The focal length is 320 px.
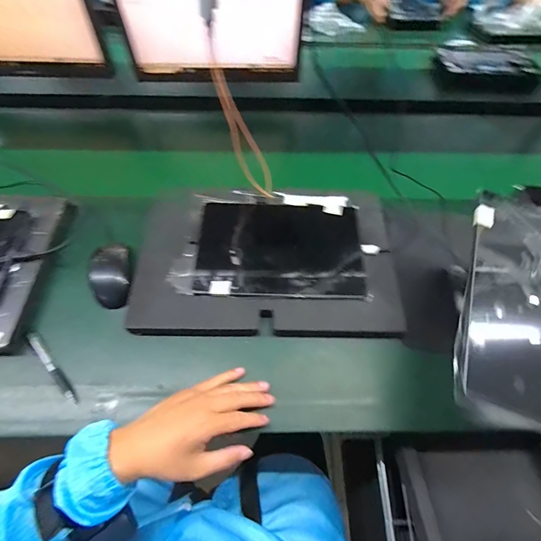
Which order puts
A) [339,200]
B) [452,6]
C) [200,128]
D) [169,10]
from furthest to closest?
[452,6]
[200,128]
[169,10]
[339,200]

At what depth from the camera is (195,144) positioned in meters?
0.87

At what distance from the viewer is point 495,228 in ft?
1.23

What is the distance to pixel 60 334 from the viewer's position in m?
0.44

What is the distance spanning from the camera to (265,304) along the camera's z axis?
0.46 m

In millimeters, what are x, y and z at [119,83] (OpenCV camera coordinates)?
(-357, -442, 763)

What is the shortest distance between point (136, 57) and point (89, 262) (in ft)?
1.52

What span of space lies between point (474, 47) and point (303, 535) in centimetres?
122.9

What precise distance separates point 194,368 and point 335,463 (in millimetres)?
615

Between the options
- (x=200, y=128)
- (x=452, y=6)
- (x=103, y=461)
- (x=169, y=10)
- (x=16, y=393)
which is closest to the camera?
(x=103, y=461)

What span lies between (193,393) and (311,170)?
52.7cm

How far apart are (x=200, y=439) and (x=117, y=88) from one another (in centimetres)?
80.0

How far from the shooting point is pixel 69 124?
0.77 meters

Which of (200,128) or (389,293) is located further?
(200,128)

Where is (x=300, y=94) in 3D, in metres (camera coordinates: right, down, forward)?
(0.071, -0.417, 0.763)

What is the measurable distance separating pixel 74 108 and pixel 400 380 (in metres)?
0.87

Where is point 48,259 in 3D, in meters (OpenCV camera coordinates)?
(-0.331, -0.016, 0.481)

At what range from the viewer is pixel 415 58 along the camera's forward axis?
858 millimetres

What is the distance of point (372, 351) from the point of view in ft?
1.47

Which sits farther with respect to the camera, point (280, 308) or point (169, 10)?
point (169, 10)

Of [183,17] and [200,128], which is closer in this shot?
[183,17]

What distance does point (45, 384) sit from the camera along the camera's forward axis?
0.41 m

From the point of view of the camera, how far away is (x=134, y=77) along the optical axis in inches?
28.85
